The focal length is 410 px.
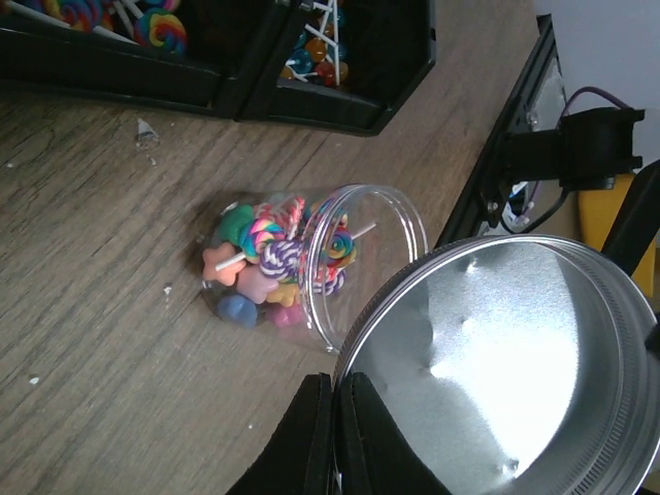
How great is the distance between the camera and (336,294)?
0.815 ft

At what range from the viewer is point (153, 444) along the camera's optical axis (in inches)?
8.46

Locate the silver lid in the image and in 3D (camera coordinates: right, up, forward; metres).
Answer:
(516, 361), at (0.052, -0.032, 0.115)

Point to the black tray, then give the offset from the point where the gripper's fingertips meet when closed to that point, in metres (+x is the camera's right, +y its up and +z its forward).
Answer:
(124,77), offset (-0.085, 0.104, 0.066)

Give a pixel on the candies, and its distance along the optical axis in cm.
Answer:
(266,263), 22.3 cm

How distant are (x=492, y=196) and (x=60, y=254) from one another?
0.46m

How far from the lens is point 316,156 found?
0.29 m

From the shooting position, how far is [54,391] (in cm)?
18.1

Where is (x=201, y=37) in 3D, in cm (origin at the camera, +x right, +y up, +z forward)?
(-6.6, 10.6, 19.9)

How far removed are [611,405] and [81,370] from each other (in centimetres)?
21.2

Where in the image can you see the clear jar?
(380, 232)

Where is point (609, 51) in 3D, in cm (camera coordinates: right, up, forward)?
(45.5, 33.0, 65.9)

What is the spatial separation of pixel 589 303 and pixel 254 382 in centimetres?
20.6

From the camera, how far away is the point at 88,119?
18.5 cm

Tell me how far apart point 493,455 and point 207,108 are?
183 mm

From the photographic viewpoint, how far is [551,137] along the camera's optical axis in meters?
0.47

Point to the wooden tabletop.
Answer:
[93,351]

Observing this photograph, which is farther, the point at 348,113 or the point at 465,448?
the point at 348,113

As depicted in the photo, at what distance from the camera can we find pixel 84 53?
144 mm

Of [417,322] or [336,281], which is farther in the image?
[336,281]

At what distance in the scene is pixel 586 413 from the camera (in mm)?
116

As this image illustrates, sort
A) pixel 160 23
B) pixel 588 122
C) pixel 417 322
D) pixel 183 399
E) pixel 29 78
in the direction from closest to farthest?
pixel 417 322
pixel 29 78
pixel 160 23
pixel 183 399
pixel 588 122
